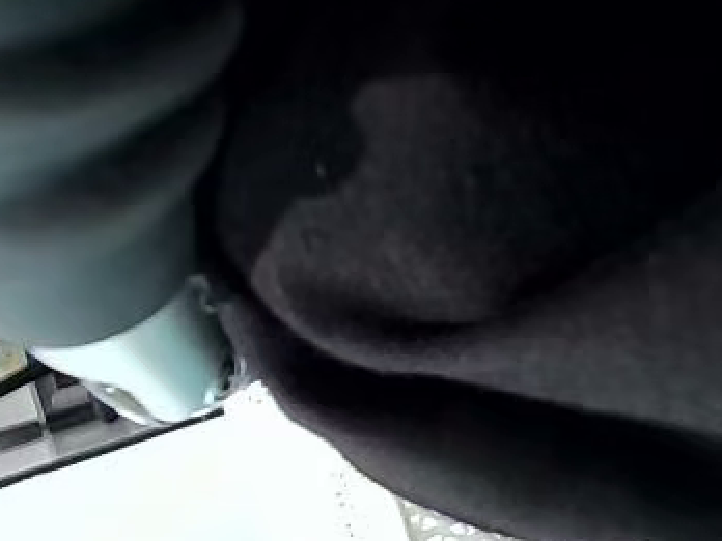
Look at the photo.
<question>Find the distance between the black cloth near (x=652, y=282) and the camera. Answer in inches.</question>
<answer>Maybe 2.5 inches.</answer>
<question>what depth is pixel (x=440, y=168) at
Answer in inches.</question>
<answer>Looks like 2.7 inches.</answer>
<question>How distant is pixel (x=428, y=297) from the black cloth near (x=652, y=282) (inches)?</question>
<answer>The distance is about 0.9 inches.</answer>
<question>Pixel (x=229, y=131) is less than 2 inches from camera, true? (yes/no)</question>
<answer>no</answer>
<question>Tell me the distance from the viewpoint to pixel (x=368, y=287). Answer in inches.</question>
<answer>2.8 inches, roughly.</answer>
